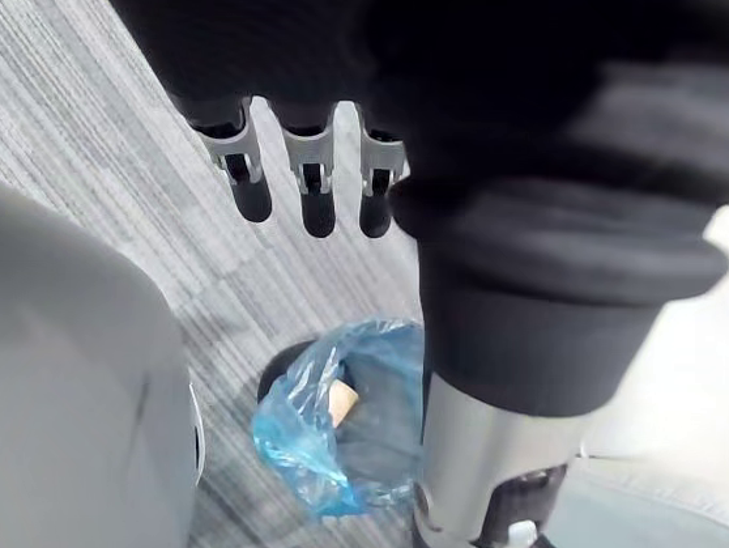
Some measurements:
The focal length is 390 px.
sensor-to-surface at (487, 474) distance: 0.078 metres.
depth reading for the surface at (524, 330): 0.060 metres.
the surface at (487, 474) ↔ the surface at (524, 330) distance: 0.037 metres.
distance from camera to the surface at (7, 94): 0.495 metres.
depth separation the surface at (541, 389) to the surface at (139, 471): 0.132 metres.
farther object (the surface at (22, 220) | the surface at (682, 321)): The surface at (682, 321).
